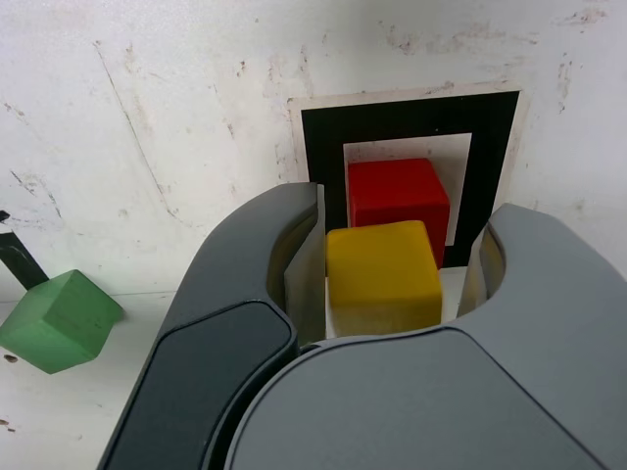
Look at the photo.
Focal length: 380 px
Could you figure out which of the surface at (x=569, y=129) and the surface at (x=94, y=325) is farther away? The surface at (x=94, y=325) is the more distant one.
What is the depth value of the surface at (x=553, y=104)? It's roughly 17.0cm from the lens.
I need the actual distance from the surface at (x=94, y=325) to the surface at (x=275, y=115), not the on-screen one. Looks like 17.3cm.
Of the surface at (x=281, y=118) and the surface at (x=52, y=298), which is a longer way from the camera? The more distant is the surface at (x=52, y=298).
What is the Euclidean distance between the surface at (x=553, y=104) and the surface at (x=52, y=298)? The distance is about 28.0cm.
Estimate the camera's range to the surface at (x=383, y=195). It's about 16.6cm away.
